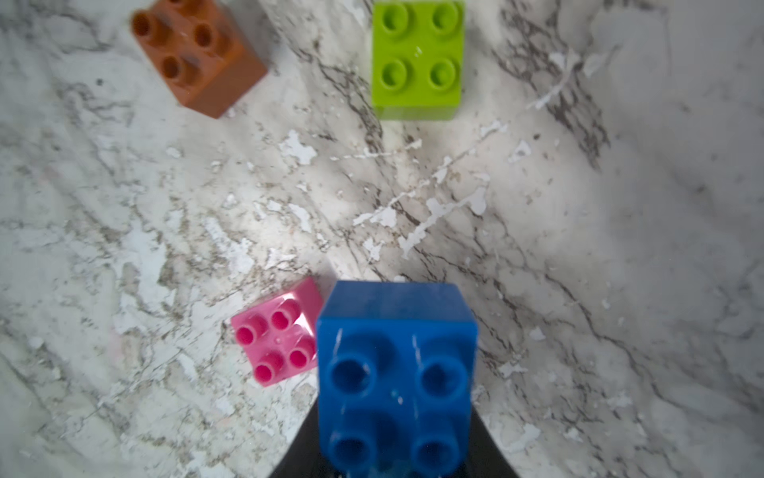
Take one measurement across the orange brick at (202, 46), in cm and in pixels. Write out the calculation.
Actual size ≈ 3.2 cm
Opposite edges: (161, 76), (235, 23)
Apparent size = sqrt((235 - 161)^2 + (76 - 23)^2) = 91 px
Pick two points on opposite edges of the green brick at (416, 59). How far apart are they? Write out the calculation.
Actual size ≈ 3.2 cm
Opposite edges: (371, 59), (463, 61)
Apparent size = sqrt((463 - 371)^2 + (61 - 59)^2) = 92 px
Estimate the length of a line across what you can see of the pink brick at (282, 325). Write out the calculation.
Actual size ≈ 3.0 cm
Opposite edges: (270, 299), (304, 371)
Apparent size = sqrt((304 - 270)^2 + (371 - 299)^2) = 80 px
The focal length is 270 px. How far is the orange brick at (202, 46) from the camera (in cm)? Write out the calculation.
Distance from the camera = focal length * actual size / apparent size = 270 * 3.2 / 91 = 9.5 cm
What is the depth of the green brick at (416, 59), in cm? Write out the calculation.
Distance from the camera = focal length * actual size / apparent size = 270 * 3.2 / 92 = 9.4 cm
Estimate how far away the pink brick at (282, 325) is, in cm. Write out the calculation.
Distance from the camera = focal length * actual size / apparent size = 270 * 3.0 / 80 = 10.1 cm
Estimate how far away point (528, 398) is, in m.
0.126
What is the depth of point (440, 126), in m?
0.114
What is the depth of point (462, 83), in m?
0.111
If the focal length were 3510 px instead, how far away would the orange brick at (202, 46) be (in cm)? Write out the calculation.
Distance from the camera = focal length * actual size / apparent size = 3510 * 3.2 / 91 = 123.4 cm
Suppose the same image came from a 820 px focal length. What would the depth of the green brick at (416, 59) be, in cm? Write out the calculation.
Distance from the camera = focal length * actual size / apparent size = 820 * 3.2 / 92 = 28.5 cm
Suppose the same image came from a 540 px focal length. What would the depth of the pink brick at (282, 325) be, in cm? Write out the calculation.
Distance from the camera = focal length * actual size / apparent size = 540 * 3.0 / 80 = 20.2 cm
